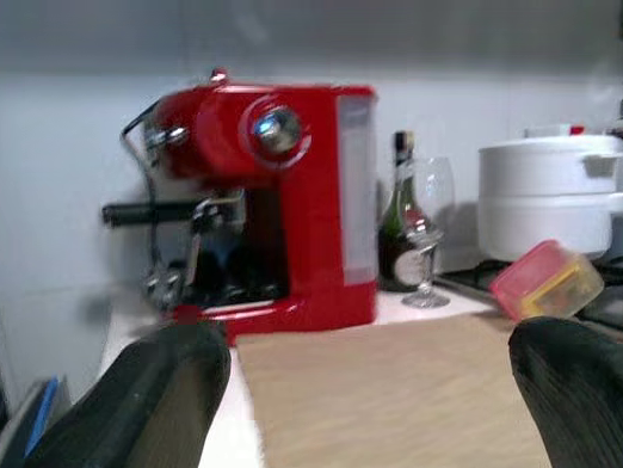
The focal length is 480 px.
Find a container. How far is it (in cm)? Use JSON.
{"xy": [551, 281], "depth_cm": 49.6}
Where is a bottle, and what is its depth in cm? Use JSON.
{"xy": [400, 273], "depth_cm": 70.4}
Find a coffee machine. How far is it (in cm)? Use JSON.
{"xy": [276, 160], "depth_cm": 49.6}
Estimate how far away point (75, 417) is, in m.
0.064
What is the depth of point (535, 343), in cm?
9.1
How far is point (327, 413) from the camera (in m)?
0.362
